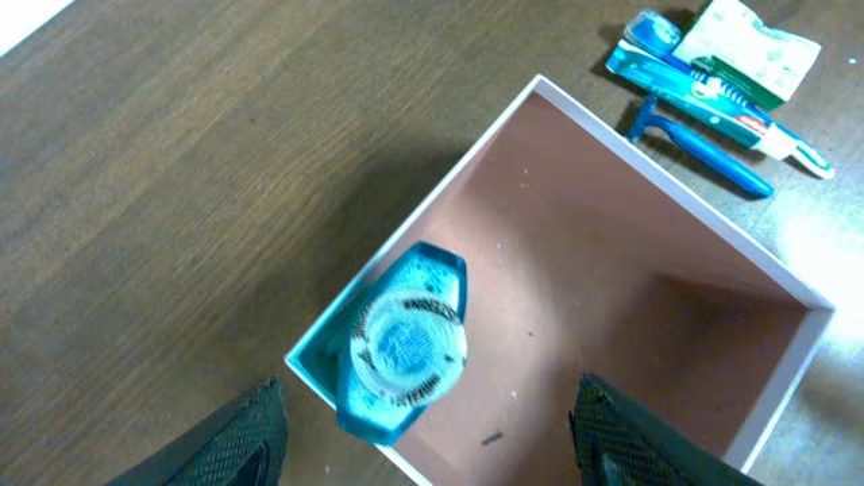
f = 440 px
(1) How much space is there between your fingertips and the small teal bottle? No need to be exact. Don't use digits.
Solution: two centimetres
